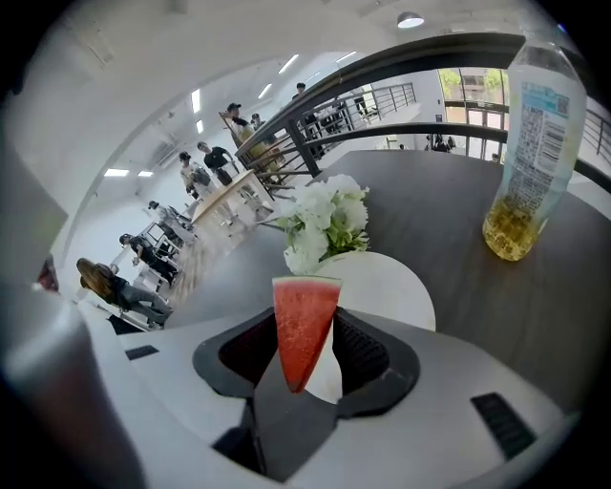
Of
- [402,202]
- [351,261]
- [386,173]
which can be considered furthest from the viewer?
[386,173]

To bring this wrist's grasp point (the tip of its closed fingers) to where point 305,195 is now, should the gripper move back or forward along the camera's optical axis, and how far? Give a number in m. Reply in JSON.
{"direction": "forward", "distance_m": 0.070}

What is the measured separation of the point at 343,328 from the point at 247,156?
88.47 inches

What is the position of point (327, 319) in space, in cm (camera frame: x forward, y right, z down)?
(8.2, 1.3, 4.8)

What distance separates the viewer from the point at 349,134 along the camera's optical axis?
1.590ft

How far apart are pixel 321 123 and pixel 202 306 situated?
3502mm

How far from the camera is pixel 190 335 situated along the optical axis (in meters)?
0.213

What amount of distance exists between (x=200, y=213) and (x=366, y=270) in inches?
61.99

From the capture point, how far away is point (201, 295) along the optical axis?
0.281 metres

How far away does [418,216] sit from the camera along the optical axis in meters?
0.166

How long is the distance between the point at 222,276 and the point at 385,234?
322 millimetres

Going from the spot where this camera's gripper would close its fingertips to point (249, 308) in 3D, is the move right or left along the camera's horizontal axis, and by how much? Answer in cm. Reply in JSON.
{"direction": "left", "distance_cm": 7.9}

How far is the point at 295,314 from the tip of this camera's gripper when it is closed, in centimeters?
2.6

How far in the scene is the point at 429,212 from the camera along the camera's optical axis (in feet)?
0.527

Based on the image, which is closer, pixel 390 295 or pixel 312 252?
pixel 390 295

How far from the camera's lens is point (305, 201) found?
6.86 inches

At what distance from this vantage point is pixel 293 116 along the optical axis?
587 mm

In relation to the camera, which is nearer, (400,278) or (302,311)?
(302,311)

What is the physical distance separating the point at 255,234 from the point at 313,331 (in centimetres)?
30.1

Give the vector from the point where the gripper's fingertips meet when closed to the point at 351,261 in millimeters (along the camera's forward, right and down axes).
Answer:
(53, 59, -29)

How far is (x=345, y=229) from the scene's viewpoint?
0.176 meters

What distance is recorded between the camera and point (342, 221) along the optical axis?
17.9 centimetres

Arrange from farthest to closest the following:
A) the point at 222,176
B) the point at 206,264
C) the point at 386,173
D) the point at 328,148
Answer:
1. the point at 328,148
2. the point at 206,264
3. the point at 222,176
4. the point at 386,173

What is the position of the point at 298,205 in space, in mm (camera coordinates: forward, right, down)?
(178, -10, -43)

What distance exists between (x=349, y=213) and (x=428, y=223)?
105 mm

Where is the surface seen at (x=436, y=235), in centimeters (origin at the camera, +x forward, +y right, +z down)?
(13.7, 15.5, -0.6)

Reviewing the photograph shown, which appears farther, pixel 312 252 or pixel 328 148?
pixel 328 148
